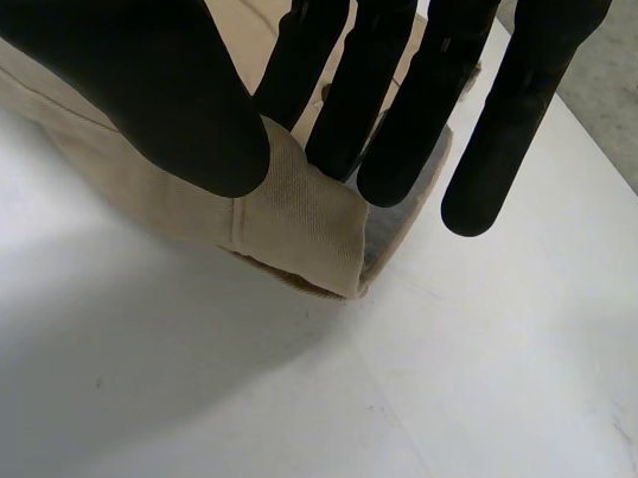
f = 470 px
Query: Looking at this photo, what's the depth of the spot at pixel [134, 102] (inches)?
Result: The spot at pixel [134, 102] sits about 2.7 in away.
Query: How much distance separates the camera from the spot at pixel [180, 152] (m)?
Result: Roughly 0.079 m from the viewpoint.
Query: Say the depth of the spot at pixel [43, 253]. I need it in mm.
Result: Its depth is about 158 mm.
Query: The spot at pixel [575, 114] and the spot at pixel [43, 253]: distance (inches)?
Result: roughly 25.4 in
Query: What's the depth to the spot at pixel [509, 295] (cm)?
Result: Roughly 30.2 cm from the viewpoint.
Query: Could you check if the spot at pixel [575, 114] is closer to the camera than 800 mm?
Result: Yes
